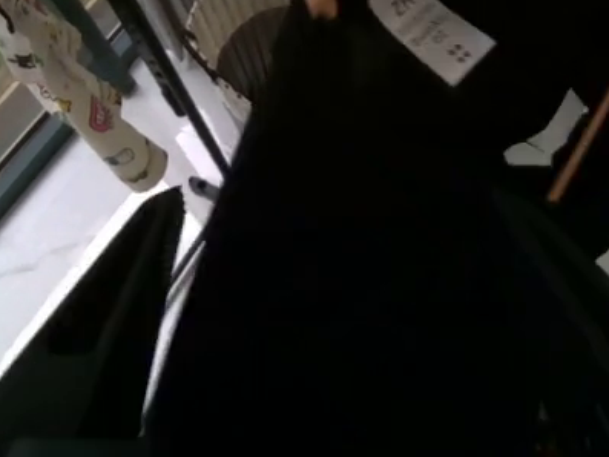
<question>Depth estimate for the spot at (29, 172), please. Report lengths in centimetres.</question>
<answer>135.8 cm</answer>
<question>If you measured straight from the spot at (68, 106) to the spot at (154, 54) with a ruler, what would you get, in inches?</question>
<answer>11.7 in</answer>
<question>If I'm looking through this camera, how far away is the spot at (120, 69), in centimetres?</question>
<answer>145.6 cm</answer>
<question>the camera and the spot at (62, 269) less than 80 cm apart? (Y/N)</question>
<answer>N</answer>
